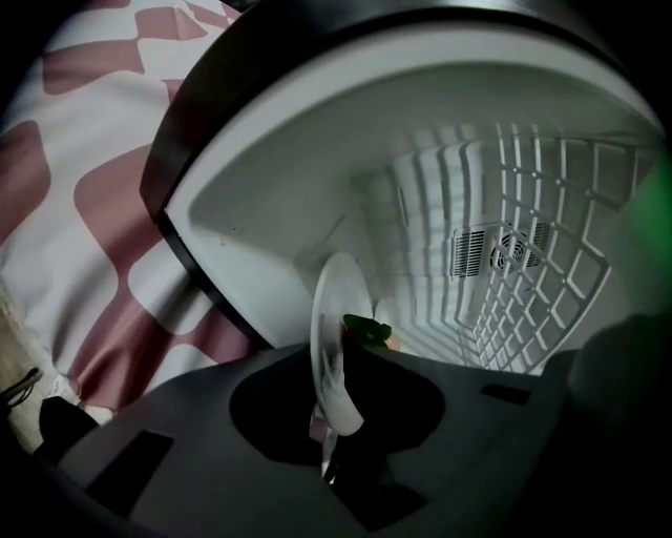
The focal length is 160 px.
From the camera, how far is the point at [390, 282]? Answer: I'd say 277 millimeters.
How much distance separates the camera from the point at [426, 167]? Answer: It's roughly 158 millimeters from the lens.
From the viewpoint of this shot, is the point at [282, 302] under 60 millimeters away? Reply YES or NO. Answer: NO
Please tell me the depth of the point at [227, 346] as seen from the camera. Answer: Close to 92 millimeters.
